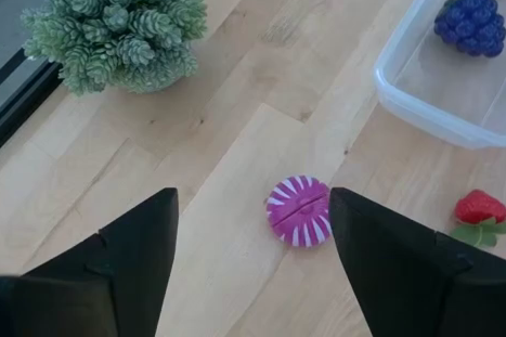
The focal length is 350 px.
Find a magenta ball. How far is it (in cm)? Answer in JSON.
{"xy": [298, 199], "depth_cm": 26.1}
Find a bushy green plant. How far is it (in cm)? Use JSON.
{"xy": [117, 22], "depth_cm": 25.1}
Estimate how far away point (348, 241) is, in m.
0.093
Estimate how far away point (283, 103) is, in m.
0.339
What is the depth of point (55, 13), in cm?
25.6
